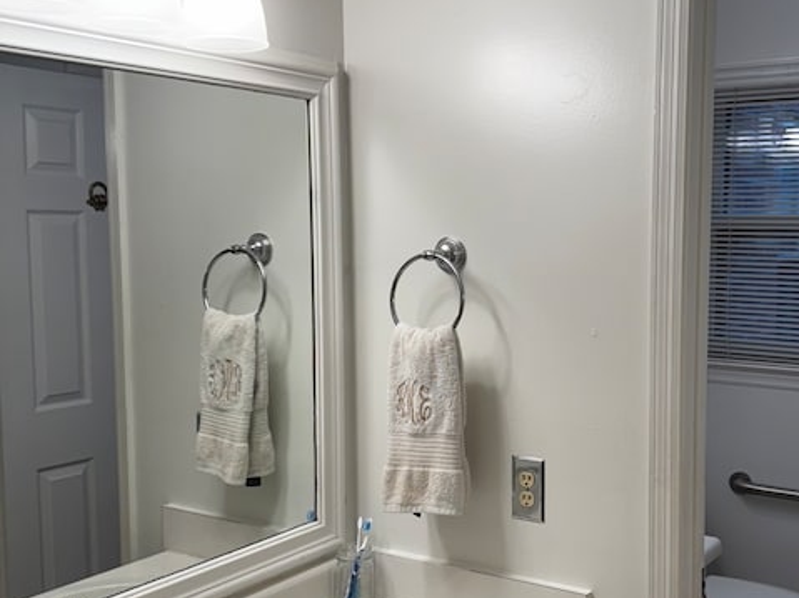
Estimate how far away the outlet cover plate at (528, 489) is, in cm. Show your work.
Edge pixels: (528, 457), (528, 522)
Physical size ≈ 12.3 cm
Size in the image = 522 − 457 = 65 px
Focal length ≈ 1010 px
Distance from the camera = focal length × physical size / size in the image = 1010 × 12.3 / 65 = 191.1 cm
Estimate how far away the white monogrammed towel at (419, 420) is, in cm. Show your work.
Edge pixels: (433, 328), (423, 514)
Physical size ≈ 34.8 cm
Size in the image = √((433 − 423)² + (514 − 328)²) = 186 px
Distance from the camera = focal length × physical size / size in the image = 1010 × 34.8 / 186 = 189.0 cm
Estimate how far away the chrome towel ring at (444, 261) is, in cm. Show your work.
Edge pixels: (453, 238), (453, 329)
Physical size ≈ 17.7 cm
Size in the image = 329 − 238 = 91 px
Distance from the camera = focal length × physical size / size in the image = 1010 × 17.7 / 91 = 196.5 cm
